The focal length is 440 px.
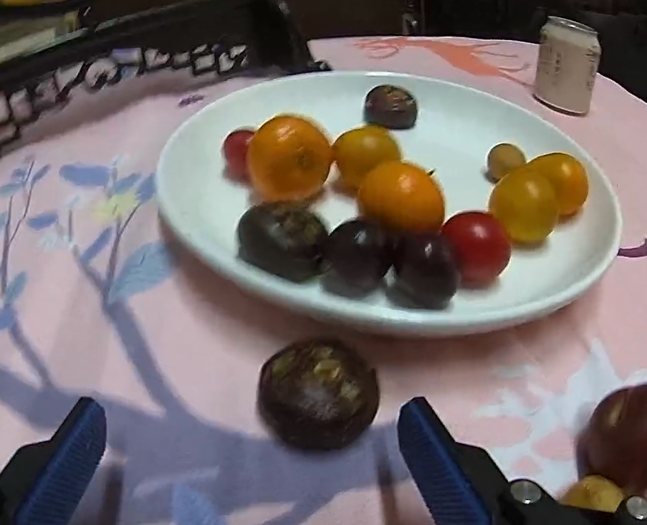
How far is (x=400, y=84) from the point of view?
32.4 centimetres

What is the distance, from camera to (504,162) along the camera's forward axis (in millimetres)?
245

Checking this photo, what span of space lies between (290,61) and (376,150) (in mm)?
235

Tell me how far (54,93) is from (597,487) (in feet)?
1.449

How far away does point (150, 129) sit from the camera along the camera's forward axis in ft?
1.093

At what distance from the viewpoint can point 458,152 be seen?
0.288 m

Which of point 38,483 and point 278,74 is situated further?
point 278,74

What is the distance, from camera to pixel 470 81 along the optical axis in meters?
0.422

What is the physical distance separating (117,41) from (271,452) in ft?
1.161

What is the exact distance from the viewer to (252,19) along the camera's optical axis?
38.6cm

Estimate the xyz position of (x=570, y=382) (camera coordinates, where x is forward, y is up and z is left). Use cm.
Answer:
(15.9, -4.8, -10.6)

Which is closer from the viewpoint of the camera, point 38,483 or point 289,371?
point 38,483

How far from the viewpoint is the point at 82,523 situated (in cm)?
11.1

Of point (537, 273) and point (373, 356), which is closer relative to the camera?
point (373, 356)

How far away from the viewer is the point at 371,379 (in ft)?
0.470

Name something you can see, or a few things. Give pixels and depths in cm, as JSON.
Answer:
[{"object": "pink cloth", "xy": [106, 345], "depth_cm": 16.8}, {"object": "plate", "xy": [572, 287], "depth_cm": 14.8}]

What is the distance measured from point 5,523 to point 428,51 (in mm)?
578

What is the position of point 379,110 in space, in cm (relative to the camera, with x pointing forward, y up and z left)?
(30.2, 10.8, -4.2)
